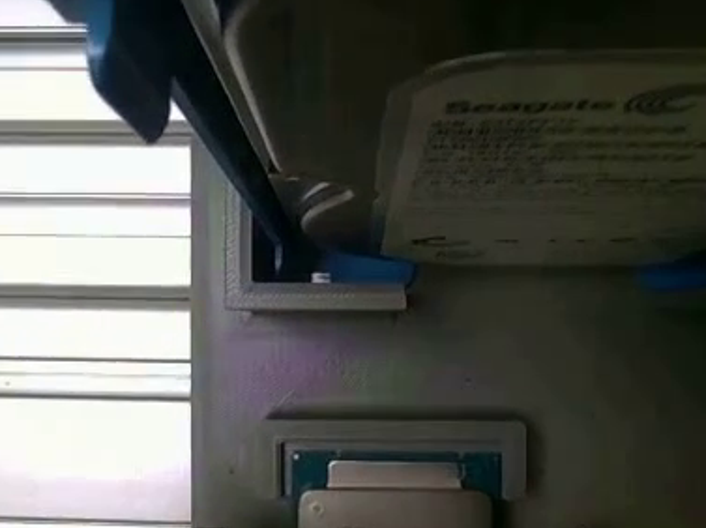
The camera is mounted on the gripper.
Query: I'd like the distance from the camera to the spot at [326, 450]. (Unit: mm)
Result: 159 mm
Query: Say the depth of the spot at [227, 100]. (Unit: mm)
Result: 66 mm
Query: Is the spot at [366, 384] nearer the camera than the spot at [620, 146], or is it the reverse?
Result: the spot at [620, 146]
Query: Estimate how far from the lens the spot at [620, 410] is. (Unit: mm)
Result: 167 mm
Query: Depth estimate for the spot at [83, 478], please. (Unit: mm)
Result: 174 mm
Query: Tell me the distance between the camera and the spot at [87, 264]. (Unit: mm)
Result: 178 mm
Query: Please estimate how far the spot at [366, 384] lies from the spot at [326, 450]. (Unit: mm)
Result: 18 mm
